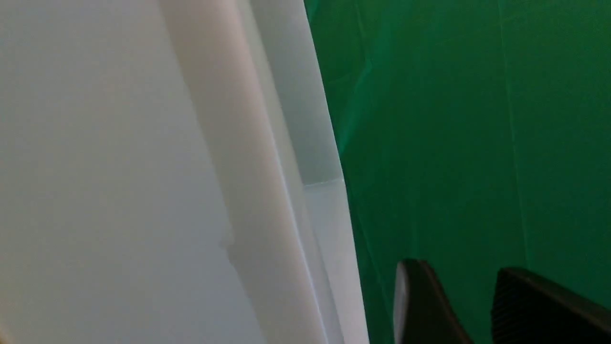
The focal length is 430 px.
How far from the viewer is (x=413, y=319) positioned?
0.276 feet

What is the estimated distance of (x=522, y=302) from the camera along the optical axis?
0.327 feet

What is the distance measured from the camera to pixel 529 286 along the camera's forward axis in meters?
0.099

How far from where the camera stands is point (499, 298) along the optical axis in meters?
0.112

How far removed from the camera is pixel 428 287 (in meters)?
0.096

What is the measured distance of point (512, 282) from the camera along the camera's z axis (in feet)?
0.344

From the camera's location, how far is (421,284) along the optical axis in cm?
9.7
